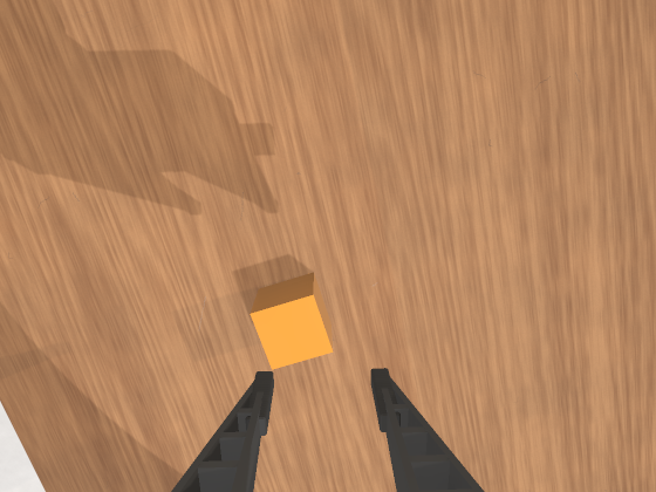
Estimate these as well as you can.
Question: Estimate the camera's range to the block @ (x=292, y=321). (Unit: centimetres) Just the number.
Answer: 24.3

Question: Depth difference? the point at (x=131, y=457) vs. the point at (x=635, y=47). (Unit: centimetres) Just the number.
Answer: 6.7

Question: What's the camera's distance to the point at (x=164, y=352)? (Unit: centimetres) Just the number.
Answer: 28.7

